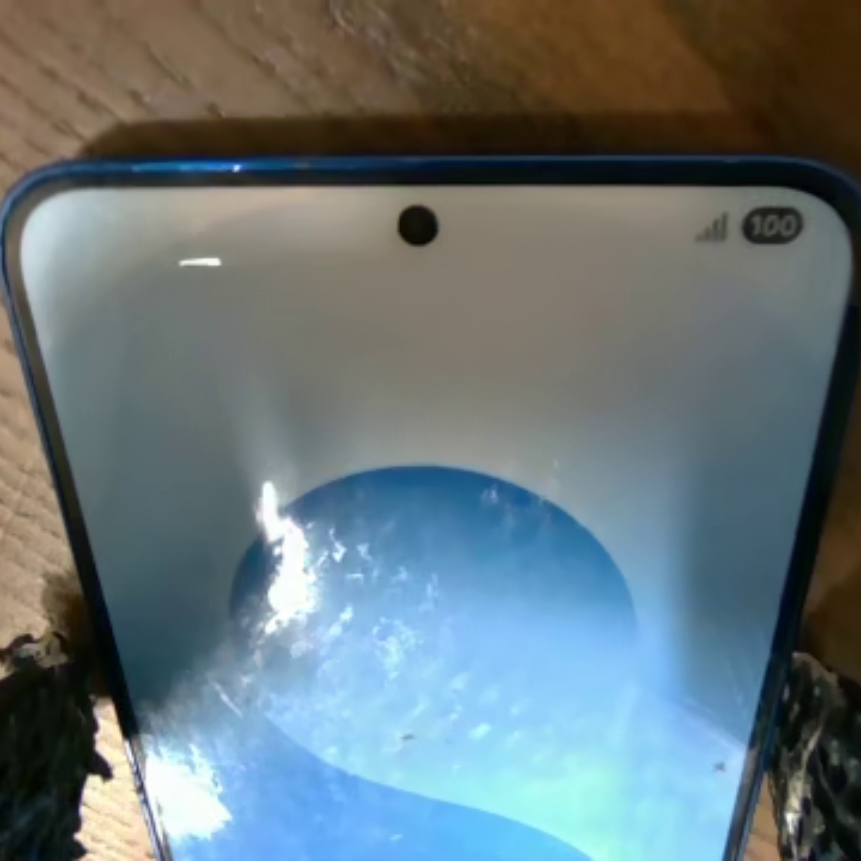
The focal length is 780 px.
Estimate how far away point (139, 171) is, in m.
0.067
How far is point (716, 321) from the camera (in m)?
0.067
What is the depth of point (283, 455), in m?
0.074
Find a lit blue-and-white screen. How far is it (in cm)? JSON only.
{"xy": [438, 386], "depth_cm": 7.0}
